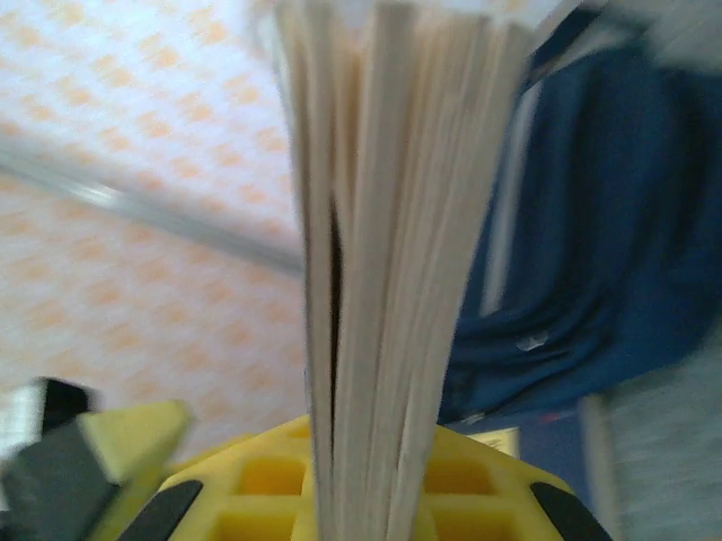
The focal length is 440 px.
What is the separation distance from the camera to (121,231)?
0.856 m

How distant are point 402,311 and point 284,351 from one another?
34.23 inches

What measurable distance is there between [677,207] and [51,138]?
36.42 inches

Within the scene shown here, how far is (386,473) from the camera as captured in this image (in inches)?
2.00

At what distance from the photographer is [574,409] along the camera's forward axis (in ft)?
1.039

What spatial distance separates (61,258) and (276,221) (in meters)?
0.391

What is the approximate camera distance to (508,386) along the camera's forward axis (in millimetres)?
343

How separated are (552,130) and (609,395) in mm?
203

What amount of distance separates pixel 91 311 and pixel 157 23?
488 mm

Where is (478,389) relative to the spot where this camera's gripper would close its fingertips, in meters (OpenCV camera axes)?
(0.095, 0.069, 0.279)

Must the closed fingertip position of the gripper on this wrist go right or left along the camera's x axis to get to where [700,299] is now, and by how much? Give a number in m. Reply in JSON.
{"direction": "right", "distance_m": 0.190}

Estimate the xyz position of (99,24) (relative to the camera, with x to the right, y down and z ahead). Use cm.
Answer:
(-36.0, -32.9, 59.2)

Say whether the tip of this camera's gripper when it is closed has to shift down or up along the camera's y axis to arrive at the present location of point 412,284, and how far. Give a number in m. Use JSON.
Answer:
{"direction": "up", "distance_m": 0.033}

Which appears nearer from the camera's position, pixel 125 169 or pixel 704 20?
pixel 704 20

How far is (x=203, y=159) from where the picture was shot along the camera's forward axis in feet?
2.548

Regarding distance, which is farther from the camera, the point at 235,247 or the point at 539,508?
the point at 235,247

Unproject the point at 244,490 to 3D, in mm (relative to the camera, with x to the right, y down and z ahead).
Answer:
(-17, 32, 62)

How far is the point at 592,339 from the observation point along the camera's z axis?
284 millimetres

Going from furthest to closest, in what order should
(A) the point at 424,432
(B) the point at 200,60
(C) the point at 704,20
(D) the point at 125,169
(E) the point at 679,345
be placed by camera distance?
(D) the point at 125,169 → (B) the point at 200,60 → (C) the point at 704,20 → (E) the point at 679,345 → (A) the point at 424,432

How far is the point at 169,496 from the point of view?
0.060 meters

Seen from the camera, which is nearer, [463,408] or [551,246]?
[551,246]

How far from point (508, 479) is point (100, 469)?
0.168 metres

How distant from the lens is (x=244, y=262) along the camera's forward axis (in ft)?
3.086

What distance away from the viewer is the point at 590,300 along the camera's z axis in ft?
0.922

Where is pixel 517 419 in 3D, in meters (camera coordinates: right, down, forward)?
(0.126, 0.127, 0.365)

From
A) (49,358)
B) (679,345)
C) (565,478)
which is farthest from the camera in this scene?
(49,358)

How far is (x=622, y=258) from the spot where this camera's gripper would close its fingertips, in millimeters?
236
